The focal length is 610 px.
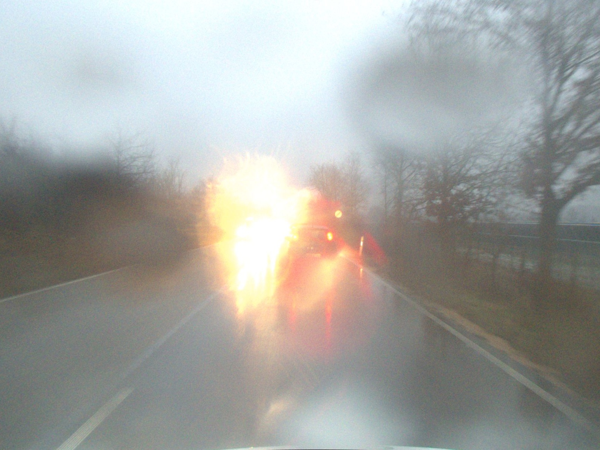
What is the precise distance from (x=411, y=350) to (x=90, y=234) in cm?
2350

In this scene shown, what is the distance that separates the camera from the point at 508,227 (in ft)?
70.7

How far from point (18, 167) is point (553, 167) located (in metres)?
20.2

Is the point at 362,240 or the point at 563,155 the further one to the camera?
the point at 362,240

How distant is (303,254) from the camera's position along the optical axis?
19182 millimetres

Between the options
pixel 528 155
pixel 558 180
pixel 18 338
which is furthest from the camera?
pixel 528 155

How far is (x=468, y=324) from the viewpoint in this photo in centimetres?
968

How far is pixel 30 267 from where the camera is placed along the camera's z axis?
19.3 meters

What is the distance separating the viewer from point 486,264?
71.6 feet

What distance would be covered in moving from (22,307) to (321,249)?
9.89 m

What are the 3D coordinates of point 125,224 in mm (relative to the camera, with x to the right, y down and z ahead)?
(-10101, -29, 35420)

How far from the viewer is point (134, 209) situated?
37.9m

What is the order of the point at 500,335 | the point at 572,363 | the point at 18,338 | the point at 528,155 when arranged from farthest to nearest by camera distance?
the point at 528,155 > the point at 500,335 > the point at 18,338 > the point at 572,363

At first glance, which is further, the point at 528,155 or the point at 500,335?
the point at 528,155

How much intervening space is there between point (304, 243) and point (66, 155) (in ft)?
51.1

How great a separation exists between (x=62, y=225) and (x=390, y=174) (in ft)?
70.1

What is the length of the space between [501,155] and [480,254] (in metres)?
4.21

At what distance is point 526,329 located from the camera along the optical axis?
9.19m

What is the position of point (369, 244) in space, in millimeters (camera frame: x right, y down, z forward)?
(3376, 895, 29194)

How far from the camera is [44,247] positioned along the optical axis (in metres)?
21.9

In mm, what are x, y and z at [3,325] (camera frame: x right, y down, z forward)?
(-4283, 1390, 8883)

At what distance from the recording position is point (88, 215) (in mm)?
30027

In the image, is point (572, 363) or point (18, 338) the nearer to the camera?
point (572, 363)
